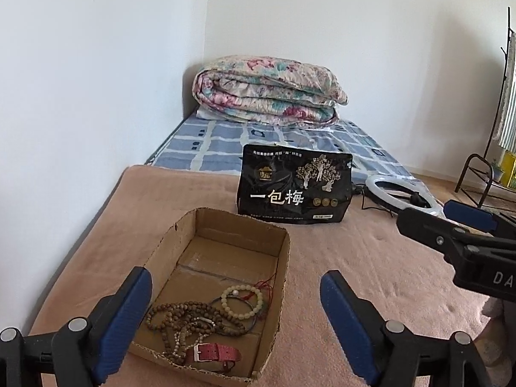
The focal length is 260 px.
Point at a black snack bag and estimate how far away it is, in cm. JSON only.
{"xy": [293, 190], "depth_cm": 52.0}
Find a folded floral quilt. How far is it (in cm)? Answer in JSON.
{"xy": [265, 88], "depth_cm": 114.0}
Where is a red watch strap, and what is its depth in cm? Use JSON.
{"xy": [215, 353], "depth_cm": 23.1}
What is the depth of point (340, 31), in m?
1.324
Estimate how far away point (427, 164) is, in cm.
174.3
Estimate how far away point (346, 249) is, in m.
0.476
